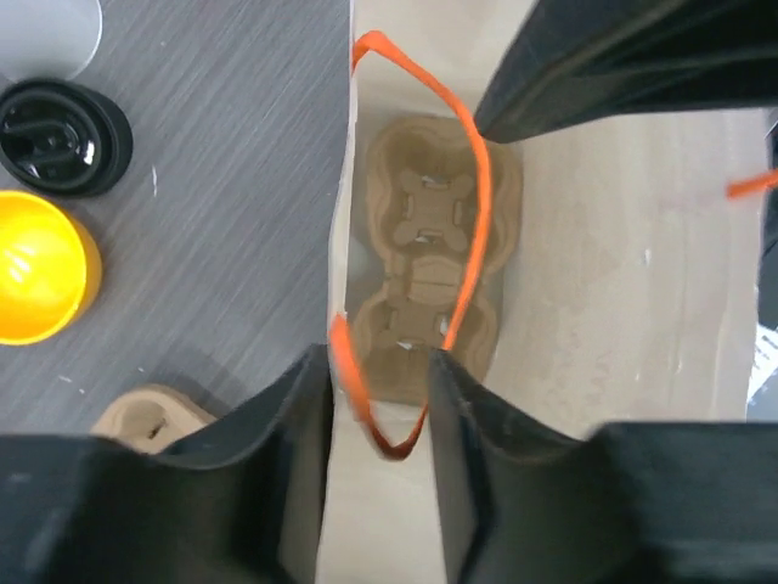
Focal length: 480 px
<question>In this wrist-cam shot, is the black lid right of the fingers?</question>
<answer>nope</answer>
<question>Tell me whether the jaws would still fall short of the black lid once pushed 40 cm along their axis.</question>
<answer>nope</answer>
